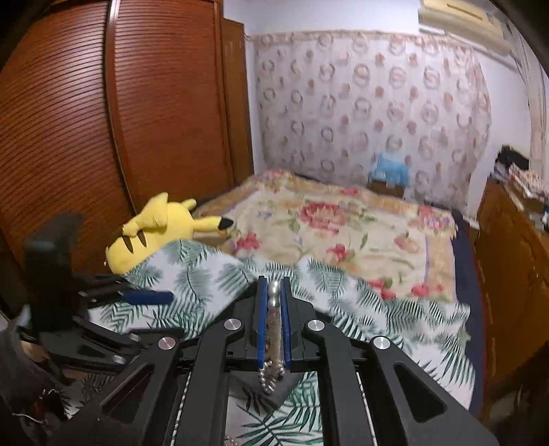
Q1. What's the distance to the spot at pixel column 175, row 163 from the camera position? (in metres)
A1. The depth is 1.012 m.

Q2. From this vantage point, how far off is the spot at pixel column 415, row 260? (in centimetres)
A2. The camera is 75.5 cm from the spot at pixel column 415, row 260.

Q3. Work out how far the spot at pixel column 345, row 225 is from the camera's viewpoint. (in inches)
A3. Estimated at 39.7 in.

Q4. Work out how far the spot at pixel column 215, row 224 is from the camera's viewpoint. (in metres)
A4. Maybe 0.818 m.

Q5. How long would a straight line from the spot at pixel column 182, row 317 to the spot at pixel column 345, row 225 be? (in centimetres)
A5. The distance is about 87.8 cm.

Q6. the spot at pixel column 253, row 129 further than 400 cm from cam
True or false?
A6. false

